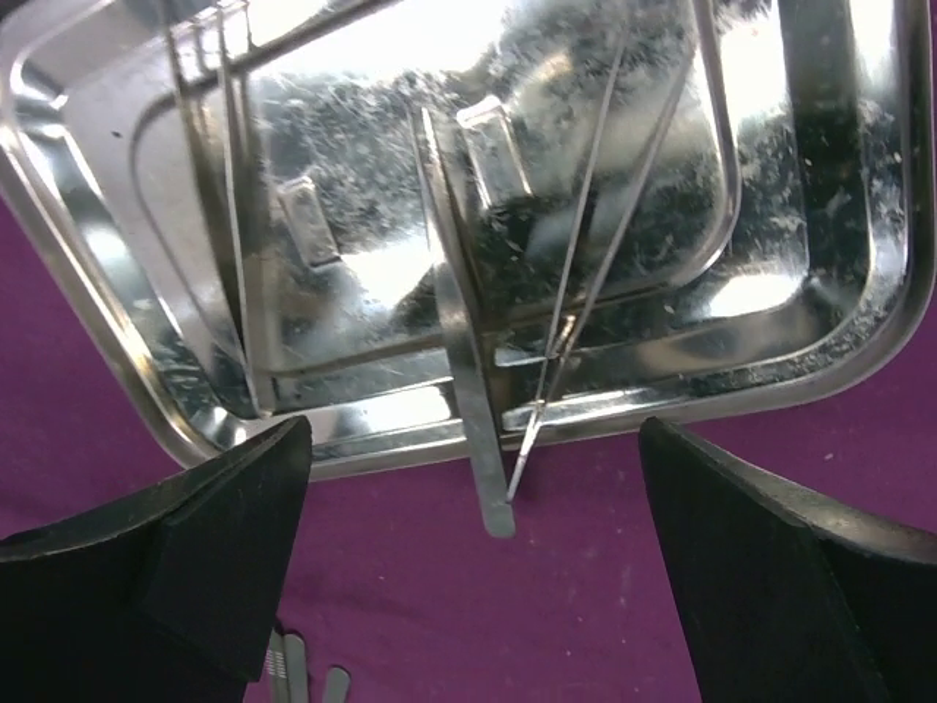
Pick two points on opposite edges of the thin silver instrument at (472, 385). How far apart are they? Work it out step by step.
True span ≈ 14.1 cm
Edge pixels: (418, 112), (503, 536)
Span in the image = √((503 − 418)² + (536 − 112)²) = 432 px
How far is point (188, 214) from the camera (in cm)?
18.1
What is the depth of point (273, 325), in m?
0.192
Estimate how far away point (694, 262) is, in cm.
15.2
